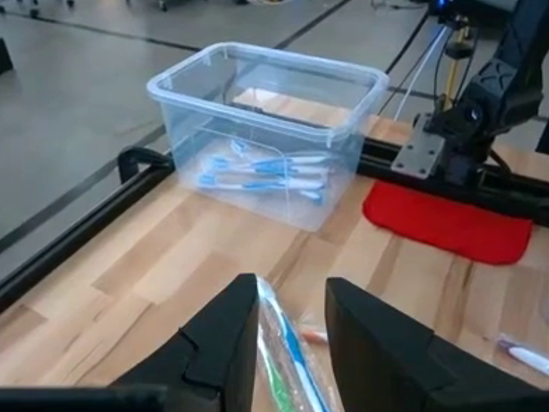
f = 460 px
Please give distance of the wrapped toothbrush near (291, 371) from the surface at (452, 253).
24.9 centimeters.

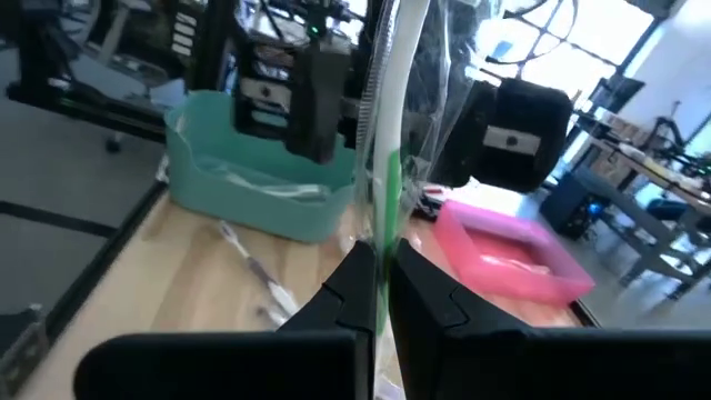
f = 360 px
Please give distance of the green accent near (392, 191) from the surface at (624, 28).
468.5 centimeters.

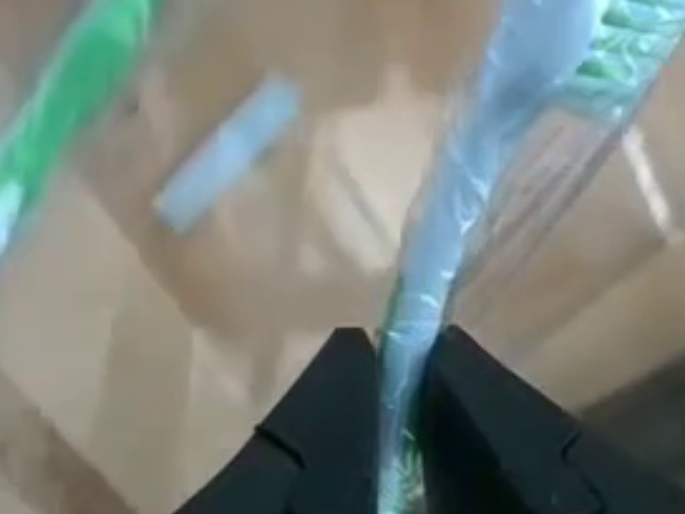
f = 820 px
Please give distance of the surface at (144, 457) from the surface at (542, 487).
15.2 centimeters.

